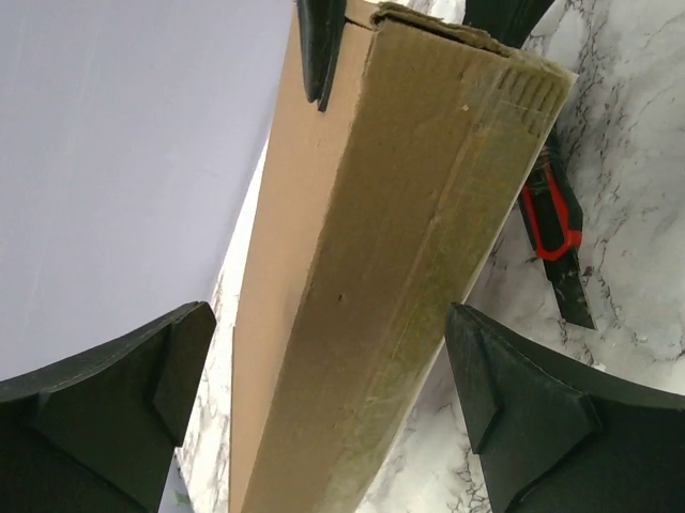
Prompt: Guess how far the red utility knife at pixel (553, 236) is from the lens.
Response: 0.257 metres

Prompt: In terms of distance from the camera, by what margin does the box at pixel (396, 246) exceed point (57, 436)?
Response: 0.061 metres

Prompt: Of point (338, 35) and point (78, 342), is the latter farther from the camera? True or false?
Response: true

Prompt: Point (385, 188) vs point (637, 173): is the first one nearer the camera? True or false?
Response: true

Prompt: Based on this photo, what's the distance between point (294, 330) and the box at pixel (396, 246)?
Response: 0.047 metres

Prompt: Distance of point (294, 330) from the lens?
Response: 0.147 metres

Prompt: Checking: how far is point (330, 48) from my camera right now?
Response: 0.137 metres

